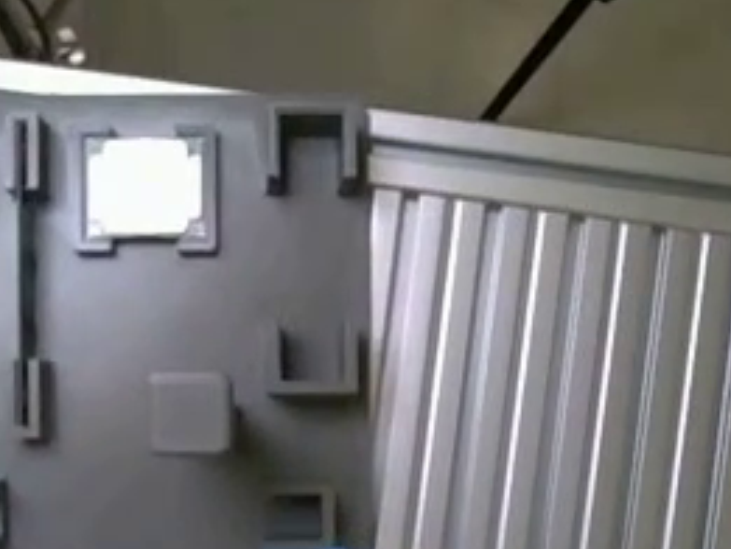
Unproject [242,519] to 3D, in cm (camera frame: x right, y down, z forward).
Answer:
(-5.7, 11.4, 50.1)

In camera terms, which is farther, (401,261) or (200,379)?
(401,261)

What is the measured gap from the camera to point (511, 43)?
1459 millimetres

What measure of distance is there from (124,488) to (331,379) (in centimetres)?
10.9

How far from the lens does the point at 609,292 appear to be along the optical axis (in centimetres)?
54.3

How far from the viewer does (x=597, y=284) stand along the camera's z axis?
0.54 metres

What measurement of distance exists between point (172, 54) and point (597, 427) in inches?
39.38

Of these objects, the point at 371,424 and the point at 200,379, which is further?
the point at 371,424

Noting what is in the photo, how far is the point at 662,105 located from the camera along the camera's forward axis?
146.6 centimetres

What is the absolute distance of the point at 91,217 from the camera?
500mm

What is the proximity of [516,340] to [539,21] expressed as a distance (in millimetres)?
1005

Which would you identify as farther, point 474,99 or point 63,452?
point 474,99

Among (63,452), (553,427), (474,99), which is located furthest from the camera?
(474,99)

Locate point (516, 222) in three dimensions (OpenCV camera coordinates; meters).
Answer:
(0.071, -0.023, 0.541)

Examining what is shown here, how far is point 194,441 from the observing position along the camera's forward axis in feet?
1.21

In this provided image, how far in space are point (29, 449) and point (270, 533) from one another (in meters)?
0.12

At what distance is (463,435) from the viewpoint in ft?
1.72

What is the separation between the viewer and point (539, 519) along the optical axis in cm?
52.3

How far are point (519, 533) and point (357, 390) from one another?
0.375 feet

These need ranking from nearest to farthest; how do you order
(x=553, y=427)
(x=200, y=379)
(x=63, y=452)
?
(x=200, y=379) < (x=63, y=452) < (x=553, y=427)

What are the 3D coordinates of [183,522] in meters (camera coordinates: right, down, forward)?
(-0.084, 0.115, 0.498)

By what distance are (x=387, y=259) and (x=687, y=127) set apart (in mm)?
1028

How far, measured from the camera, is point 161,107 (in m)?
0.52
